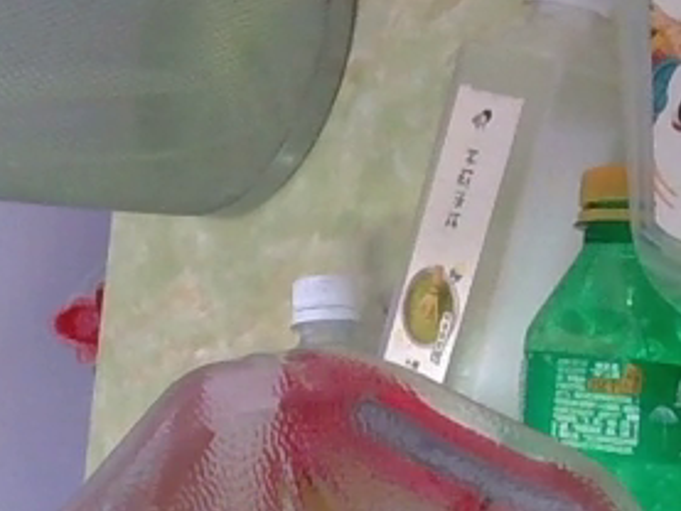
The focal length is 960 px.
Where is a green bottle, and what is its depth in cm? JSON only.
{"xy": [608, 350], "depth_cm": 29.3}
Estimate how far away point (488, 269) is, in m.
0.337
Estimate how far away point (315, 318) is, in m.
0.423
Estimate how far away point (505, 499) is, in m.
0.077
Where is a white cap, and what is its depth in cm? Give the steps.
Pixel: (323, 296)
Edge pixels: (293, 300), (357, 300)
Span in pixels = 357 - 293 = 64 px
Physical span ~ 2.9 cm
Depth = focal length * physical span / span in pixels = 960 * 2.9 / 64 = 43.5 cm
